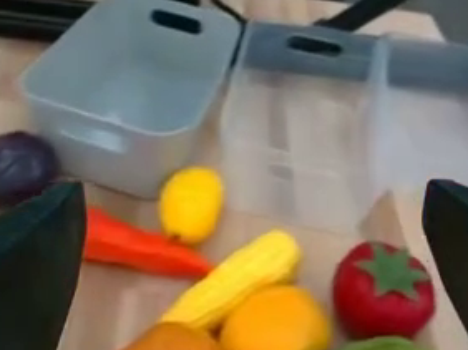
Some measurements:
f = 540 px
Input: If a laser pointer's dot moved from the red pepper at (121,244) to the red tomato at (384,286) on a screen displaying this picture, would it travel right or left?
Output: Right.
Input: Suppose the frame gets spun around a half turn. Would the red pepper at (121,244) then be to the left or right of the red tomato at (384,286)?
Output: Right.
